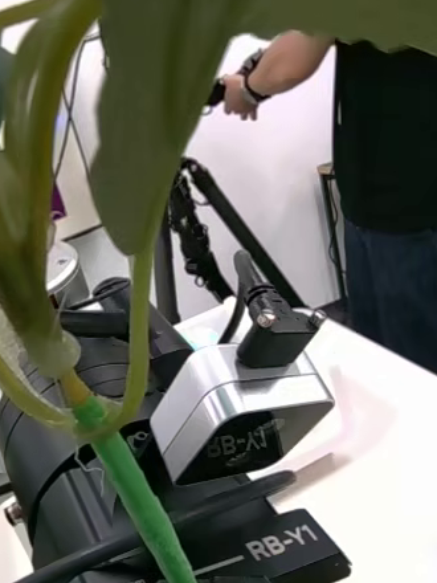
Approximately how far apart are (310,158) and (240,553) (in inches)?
89.37

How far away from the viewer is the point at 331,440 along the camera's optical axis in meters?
0.560

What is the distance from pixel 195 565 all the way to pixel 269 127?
2186mm

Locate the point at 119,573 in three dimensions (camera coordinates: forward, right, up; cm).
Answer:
(15.5, -3.1, -8.8)

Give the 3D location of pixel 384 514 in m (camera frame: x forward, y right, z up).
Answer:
(0.494, 0.162, -0.217)

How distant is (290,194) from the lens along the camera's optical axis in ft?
7.646

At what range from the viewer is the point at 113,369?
265 millimetres

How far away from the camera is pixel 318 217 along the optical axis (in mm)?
2415

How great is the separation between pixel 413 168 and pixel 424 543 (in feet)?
2.083

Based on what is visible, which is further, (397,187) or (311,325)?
(397,187)

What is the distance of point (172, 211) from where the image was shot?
1044mm

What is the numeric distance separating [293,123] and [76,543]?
223.4 cm

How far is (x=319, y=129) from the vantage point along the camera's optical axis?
7.488 ft

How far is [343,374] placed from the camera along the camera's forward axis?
739 millimetres

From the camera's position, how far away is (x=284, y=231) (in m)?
2.375

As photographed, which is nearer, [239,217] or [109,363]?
[109,363]

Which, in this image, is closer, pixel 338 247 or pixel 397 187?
pixel 397 187
